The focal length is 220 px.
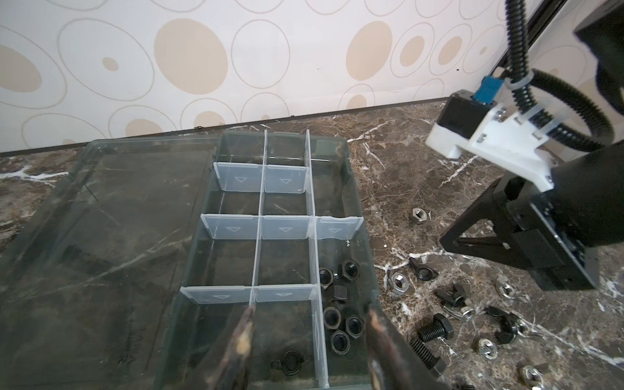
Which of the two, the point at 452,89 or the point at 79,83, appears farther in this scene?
the point at 452,89

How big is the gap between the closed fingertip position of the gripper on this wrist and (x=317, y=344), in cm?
13.4

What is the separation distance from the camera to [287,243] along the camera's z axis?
292mm

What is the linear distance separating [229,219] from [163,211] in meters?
0.122

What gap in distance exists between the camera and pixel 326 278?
10.42 inches

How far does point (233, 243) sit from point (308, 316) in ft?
0.409

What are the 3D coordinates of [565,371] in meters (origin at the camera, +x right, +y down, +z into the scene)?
(0.290, 0.189, 0.247)

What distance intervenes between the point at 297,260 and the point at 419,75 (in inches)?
20.68

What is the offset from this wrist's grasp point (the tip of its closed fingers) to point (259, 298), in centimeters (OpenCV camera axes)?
(-5.3, 5.3, 13.6)

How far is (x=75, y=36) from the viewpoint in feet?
0.945

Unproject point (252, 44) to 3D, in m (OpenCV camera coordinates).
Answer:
(-0.097, -0.236, 0.370)

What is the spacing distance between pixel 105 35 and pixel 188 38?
0.103 m

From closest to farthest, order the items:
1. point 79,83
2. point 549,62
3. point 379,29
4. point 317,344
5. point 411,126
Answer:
point 317,344 → point 79,83 → point 379,29 → point 411,126 → point 549,62

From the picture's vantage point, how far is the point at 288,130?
42.7 cm

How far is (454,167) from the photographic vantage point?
0.426 meters

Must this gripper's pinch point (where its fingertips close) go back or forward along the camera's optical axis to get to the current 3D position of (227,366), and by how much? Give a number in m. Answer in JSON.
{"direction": "back", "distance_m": 0.025}

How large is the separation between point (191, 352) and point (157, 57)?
382mm

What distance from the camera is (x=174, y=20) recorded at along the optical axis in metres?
0.312

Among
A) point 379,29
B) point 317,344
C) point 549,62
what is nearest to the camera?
point 317,344

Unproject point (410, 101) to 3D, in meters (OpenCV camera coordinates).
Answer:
(0.274, -0.232, 0.592)

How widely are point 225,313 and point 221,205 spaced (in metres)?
0.133

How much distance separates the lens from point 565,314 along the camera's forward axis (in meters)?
0.284

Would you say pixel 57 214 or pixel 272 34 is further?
pixel 272 34

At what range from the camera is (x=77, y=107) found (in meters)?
0.343

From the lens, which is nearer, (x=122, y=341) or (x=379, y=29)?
(x=122, y=341)

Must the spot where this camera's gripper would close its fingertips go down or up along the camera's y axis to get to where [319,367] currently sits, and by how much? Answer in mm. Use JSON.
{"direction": "down", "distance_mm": 93}

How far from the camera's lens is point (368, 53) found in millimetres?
456
